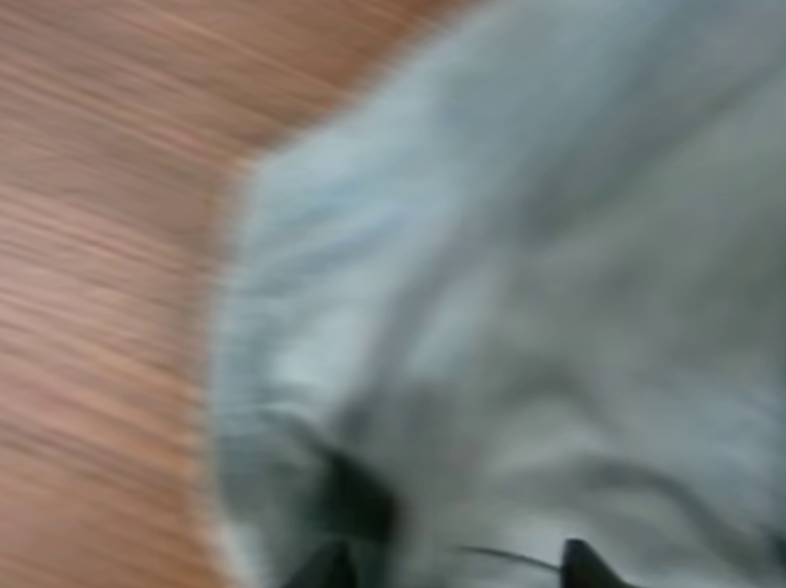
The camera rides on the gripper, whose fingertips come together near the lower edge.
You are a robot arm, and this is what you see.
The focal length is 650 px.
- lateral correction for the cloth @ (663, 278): right
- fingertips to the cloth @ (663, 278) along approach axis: 0.04 meters
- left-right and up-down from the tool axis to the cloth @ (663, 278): 0.04 meters to the right, then 0.03 meters up
